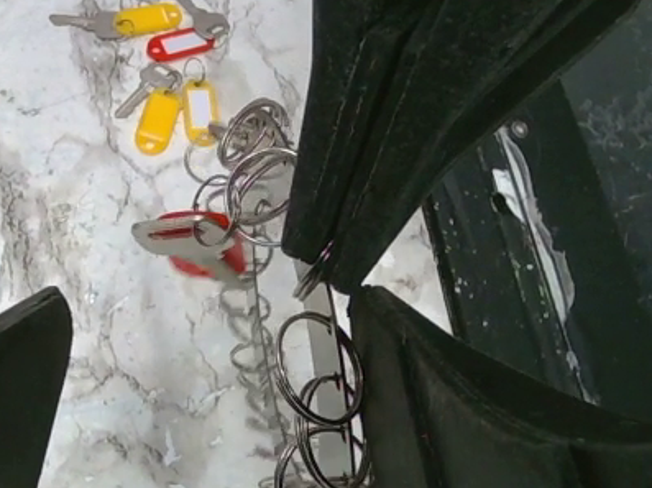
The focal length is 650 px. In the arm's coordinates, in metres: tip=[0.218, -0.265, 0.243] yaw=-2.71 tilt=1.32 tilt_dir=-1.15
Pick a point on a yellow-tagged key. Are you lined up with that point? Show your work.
Yellow-tagged key: pixel (160, 114)
Spot straight below the gripper: (197, 433)
Gap right in the picture ≈ -0.031 m
Gap up in the picture ≈ 0.199 m
Picture right, in the arm's axes = (cos(yaw), sin(yaw)) = (cos(-2.71), sin(-2.71)) = (-0.908, -0.418)
Picture up, in the arm's axes = (-sin(yaw), cos(yaw)) = (0.418, -0.908)
Move = gap right * picture right + gap up * picture up = -0.031 * (-0.908, -0.418) + 0.199 * (0.418, -0.908) = (0.111, -0.168) m
Target = tip + move = (0.218, -0.265) + (0.111, -0.168) = (0.329, -0.433) m
Length of the move = sqrt(0.111^2 + (-0.168)^2) = 0.201 m
Lined up (within 0.02 m)? 0.201 >= 0.02, so no
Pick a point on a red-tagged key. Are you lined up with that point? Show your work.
Red-tagged key: pixel (181, 43)
Spot straight below the gripper: (197, 433)
Gap right in the picture ≈ -0.019 m
Gap up in the picture ≈ 0.258 m
Picture right, in the arm's axes = (cos(yaw), sin(yaw)) = (cos(-2.71), sin(-2.71)) = (-0.908, -0.418)
Picture up, in the arm's axes = (-sin(yaw), cos(yaw)) = (0.418, -0.908)
Move = gap right * picture right + gap up * picture up = -0.019 * (-0.908, -0.418) + 0.258 * (0.418, -0.908) = (0.125, -0.226) m
Target = tip + move = (0.218, -0.265) + (0.125, -0.226) = (0.343, -0.491) m
Length of the move = sqrt(0.125^2 + (-0.226)^2) = 0.258 m
Lined up (within 0.02 m)? 0.258 >= 0.02, so no
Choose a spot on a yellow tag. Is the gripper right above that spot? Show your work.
Yellow tag: pixel (199, 97)
Spot straight below the gripper: (197, 433)
Gap right in the picture ≈ -0.005 m
Gap up in the picture ≈ 0.215 m
Picture right, in the arm's axes = (cos(yaw), sin(yaw)) = (cos(-2.71), sin(-2.71)) = (-0.908, -0.418)
Picture up, in the arm's axes = (-sin(yaw), cos(yaw)) = (0.418, -0.908)
Move = gap right * picture right + gap up * picture up = -0.005 * (-0.908, -0.418) + 0.215 * (0.418, -0.908) = (0.094, -0.193) m
Target = tip + move = (0.218, -0.265) + (0.094, -0.193) = (0.312, -0.458) m
Length of the move = sqrt(0.094^2 + (-0.193)^2) = 0.215 m
Lined up (within 0.02 m)? 0.215 >= 0.02, so no
